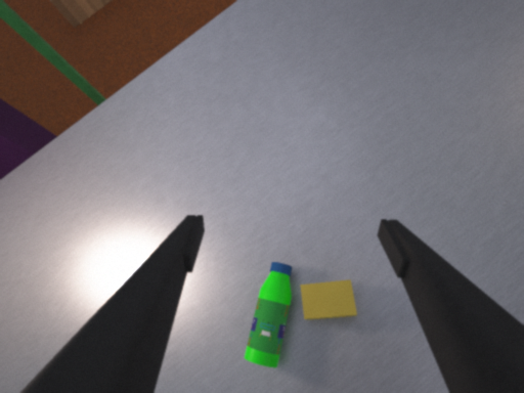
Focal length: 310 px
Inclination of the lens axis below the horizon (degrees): 63
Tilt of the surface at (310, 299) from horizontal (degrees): 0
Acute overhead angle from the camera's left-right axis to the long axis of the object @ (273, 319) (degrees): 76
